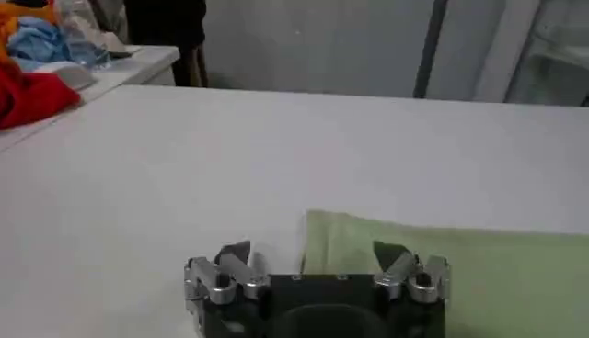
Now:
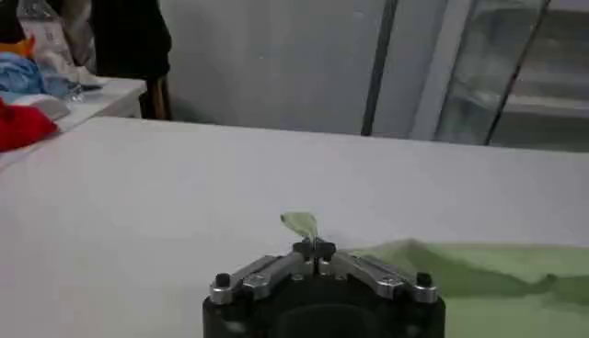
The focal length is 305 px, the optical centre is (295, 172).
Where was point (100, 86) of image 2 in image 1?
[130, 54]
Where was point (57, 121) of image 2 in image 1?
[81, 91]
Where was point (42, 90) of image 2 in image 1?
[68, 58]
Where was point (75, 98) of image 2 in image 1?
[102, 67]
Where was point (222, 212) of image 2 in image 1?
[267, 200]
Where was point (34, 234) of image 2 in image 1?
[34, 227]
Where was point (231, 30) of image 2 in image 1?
out of view
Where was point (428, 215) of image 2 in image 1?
[559, 206]
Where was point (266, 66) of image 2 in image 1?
[307, 32]
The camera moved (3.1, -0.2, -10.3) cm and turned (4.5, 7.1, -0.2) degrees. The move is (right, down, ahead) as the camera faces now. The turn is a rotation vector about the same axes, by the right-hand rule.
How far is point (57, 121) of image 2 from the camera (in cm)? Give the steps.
Same point in image 1: (81, 91)
Lens distortion: small
Corrected for the turn = (81, 91) rotated by (-4.5, -7.1, 0.2) degrees = (24, 108)
Parallax in x = 24 - 57 = -33 px
Pixels from centre = 24 - 295 = -271 px
Depth = (focal length * move right - pixels from centre * move ahead) / parallax = (305 * 3.1 - (-271) * (-10.3)) / (-33) = (945.5 - 2791.3) / (-33) = -1845.8 / (-33) = 55.9 cm
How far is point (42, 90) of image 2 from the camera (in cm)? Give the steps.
Same point in image 1: (68, 58)
Lens distortion: small
Corrected for the turn = (68, 58) rotated by (-4.5, -7.1, 0.2) degrees = (11, 73)
Parallax in x = 11 - 42 = -31 px
Pixels from centre = 11 - 295 = -284 px
Depth = (focal length * move right - pixels from centre * move ahead) / parallax = (305 * 3.1 - (-284) * (-10.3)) / (-31) = (945.5 - 2925.2) / (-31) = -1979.7 / (-31) = 63.9 cm
